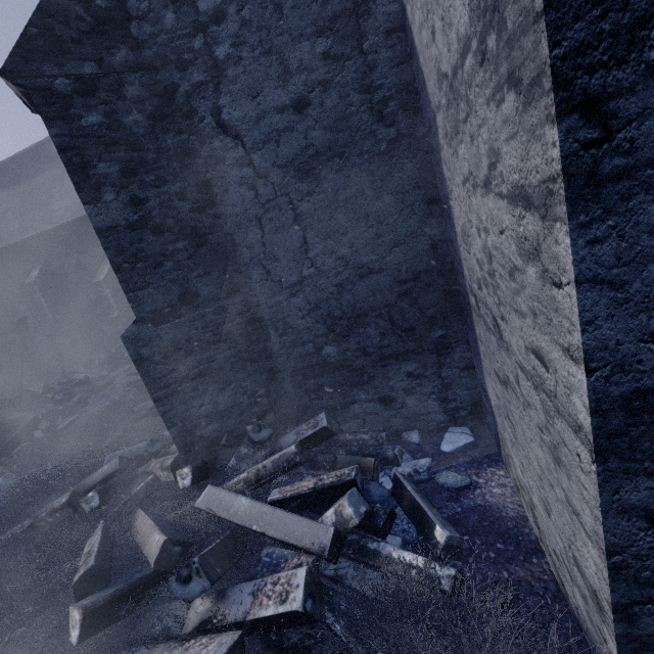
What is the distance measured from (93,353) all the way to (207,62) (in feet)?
66.7

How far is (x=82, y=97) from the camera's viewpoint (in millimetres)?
3174

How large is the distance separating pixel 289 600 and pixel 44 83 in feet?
15.6

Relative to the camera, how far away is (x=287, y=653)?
2000 millimetres

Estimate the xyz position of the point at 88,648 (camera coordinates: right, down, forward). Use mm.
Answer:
(-1726, 2325, 2365)

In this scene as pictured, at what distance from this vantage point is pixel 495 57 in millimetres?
1214

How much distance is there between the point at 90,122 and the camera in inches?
127

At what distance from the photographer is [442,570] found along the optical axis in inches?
90.8

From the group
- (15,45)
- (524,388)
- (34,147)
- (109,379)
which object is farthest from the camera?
(34,147)

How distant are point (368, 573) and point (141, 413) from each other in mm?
5533

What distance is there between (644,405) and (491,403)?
86.7 inches

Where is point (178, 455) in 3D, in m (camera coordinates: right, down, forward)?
(-1.80, 1.55, 3.96)

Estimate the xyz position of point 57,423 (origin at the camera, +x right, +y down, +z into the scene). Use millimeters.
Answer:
(-7057, 2531, 8570)

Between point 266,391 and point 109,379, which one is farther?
point 109,379

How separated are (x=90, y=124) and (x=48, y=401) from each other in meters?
11.6

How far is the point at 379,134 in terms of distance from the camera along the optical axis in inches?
126

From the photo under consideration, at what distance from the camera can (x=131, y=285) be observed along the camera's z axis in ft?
11.5

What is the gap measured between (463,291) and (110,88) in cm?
404

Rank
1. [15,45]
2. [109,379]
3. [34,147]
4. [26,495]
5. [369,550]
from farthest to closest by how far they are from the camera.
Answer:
1. [34,147]
2. [109,379]
3. [26,495]
4. [15,45]
5. [369,550]

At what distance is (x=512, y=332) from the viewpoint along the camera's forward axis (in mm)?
1861

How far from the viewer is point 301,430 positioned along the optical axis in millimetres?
3930

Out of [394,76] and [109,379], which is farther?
[109,379]

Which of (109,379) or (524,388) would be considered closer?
(524,388)
